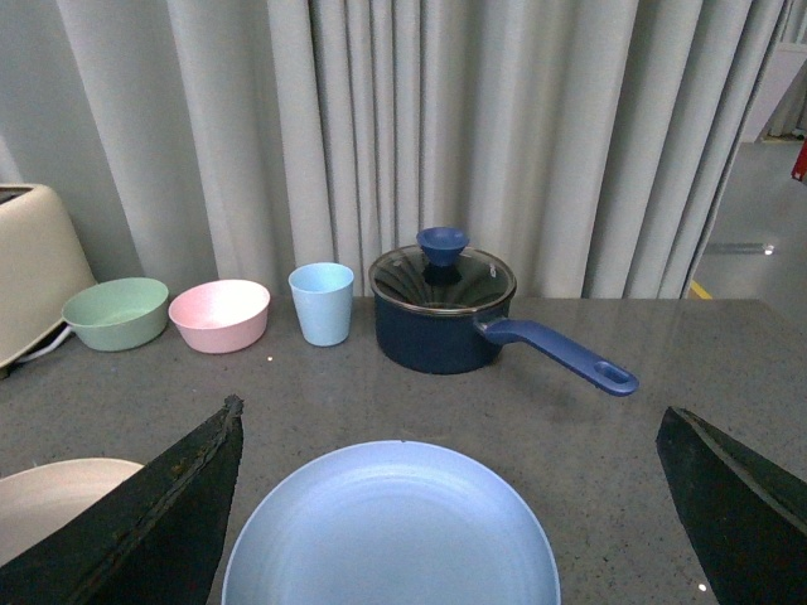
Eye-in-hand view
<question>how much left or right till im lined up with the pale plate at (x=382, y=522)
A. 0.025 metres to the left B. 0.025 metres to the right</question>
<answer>A</answer>
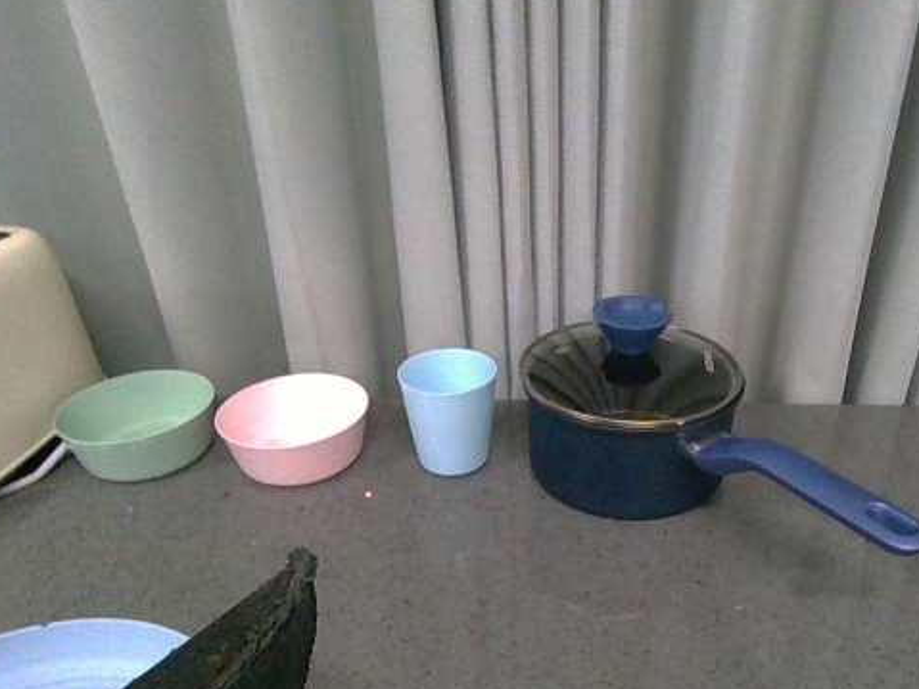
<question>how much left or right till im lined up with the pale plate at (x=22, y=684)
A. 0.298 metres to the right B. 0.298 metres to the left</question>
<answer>B</answer>
